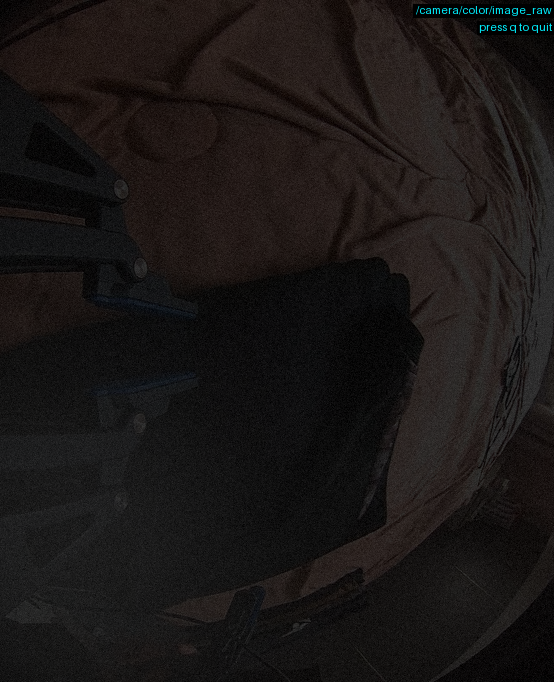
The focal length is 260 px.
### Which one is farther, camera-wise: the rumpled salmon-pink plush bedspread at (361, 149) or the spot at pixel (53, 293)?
The rumpled salmon-pink plush bedspread at (361, 149).

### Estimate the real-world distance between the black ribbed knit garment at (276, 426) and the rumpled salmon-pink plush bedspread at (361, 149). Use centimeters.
19.9 centimeters.

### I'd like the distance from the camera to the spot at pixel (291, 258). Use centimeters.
14.3 centimeters.

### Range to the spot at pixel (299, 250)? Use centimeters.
14.4 centimeters.

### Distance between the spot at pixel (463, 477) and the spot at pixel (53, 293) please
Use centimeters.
66.5 centimeters.

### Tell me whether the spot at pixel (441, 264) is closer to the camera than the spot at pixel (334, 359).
No.

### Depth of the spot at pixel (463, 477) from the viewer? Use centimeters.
36.3 centimeters.

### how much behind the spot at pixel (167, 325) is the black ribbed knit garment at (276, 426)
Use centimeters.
2.2 centimeters.

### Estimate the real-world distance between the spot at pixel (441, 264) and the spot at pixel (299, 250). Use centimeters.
16.6 centimeters.

